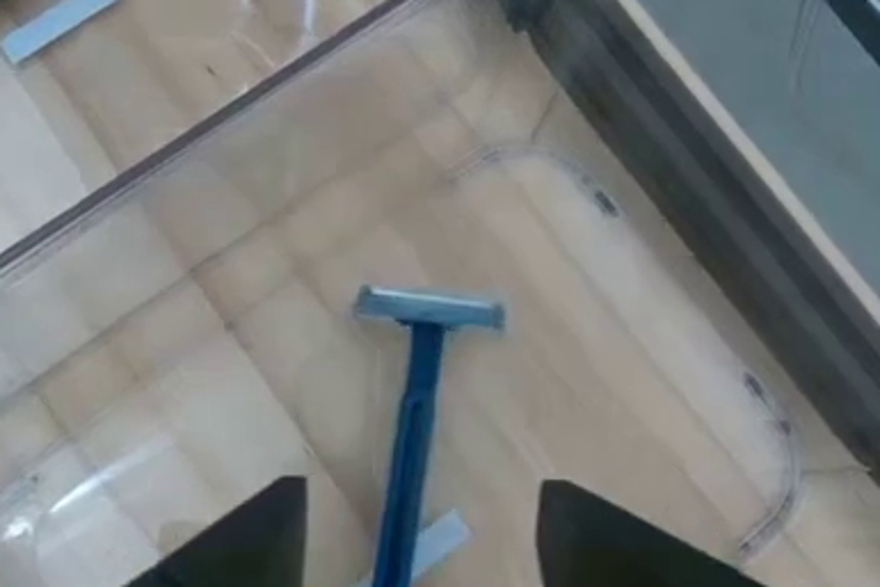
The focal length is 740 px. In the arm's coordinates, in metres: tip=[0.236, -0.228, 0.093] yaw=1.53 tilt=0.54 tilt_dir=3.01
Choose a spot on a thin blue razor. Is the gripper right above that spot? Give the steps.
Thin blue razor: pixel (408, 489)
Where the gripper would land: (386, 508)
Gap right in the image ≈ 0.006 m
Gap up in the image ≈ 0.005 m
Image right, in the arm's axes = (cos(yaw), sin(yaw)) = (cos(1.53), sin(1.53)) = (0.041, 0.999)
Image up, in the arm's axes = (-sin(yaw), cos(yaw)) = (-0.999, 0.041)
Move = gap right × image right + gap up × image up = 0.006 × (0.041, 0.999) + 0.005 × (-0.999, 0.041) = (-0.005, 0.006) m
Target = tip + move = (0.236, -0.228) + (-0.005, 0.006) = (0.231, -0.222) m
Length of the move = √((-0.005)² + 0.006²) = 0.008 m
Lined up (within 0.02 m)? 0.008 < 0.02, so yes
